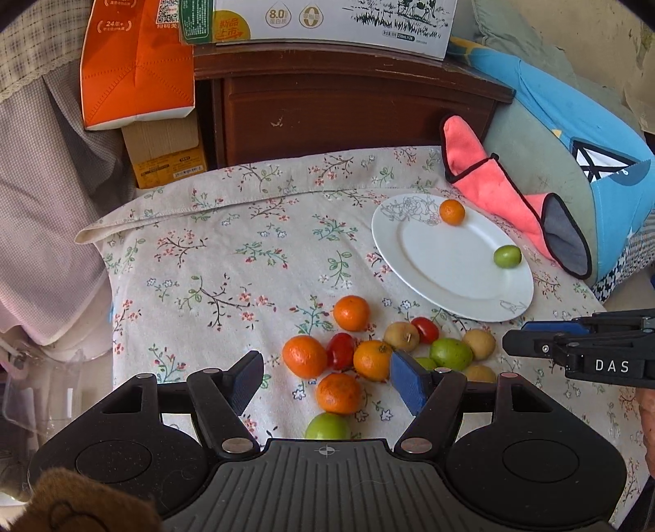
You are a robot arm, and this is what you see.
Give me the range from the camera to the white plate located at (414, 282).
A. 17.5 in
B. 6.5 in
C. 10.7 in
C
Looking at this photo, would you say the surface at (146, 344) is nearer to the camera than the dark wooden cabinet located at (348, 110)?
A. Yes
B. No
A
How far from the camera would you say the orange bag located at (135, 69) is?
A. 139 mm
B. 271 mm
B
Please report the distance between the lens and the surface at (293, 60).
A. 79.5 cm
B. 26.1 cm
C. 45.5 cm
B
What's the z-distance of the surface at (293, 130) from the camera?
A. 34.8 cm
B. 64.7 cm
A
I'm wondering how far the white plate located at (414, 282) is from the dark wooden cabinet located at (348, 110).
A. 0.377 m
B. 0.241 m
B
